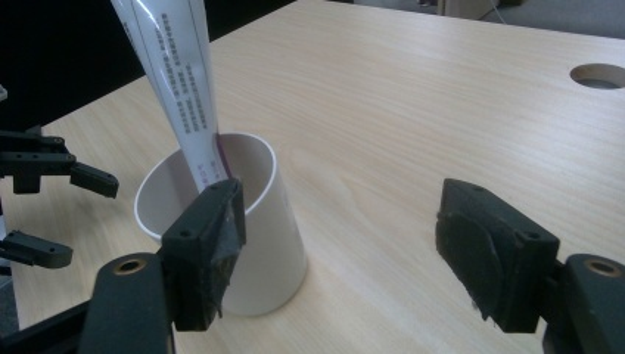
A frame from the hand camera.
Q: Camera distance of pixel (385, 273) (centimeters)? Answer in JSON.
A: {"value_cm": 21.3}
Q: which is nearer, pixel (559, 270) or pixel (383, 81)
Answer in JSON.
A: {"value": "pixel (559, 270)"}
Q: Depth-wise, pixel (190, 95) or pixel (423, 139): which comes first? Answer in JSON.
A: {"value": "pixel (190, 95)"}
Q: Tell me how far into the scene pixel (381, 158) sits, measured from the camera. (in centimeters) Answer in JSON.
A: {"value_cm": 28.9}
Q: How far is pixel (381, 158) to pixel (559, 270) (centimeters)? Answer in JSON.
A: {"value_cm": 22.6}
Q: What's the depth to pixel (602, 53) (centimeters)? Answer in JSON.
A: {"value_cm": 33.6}
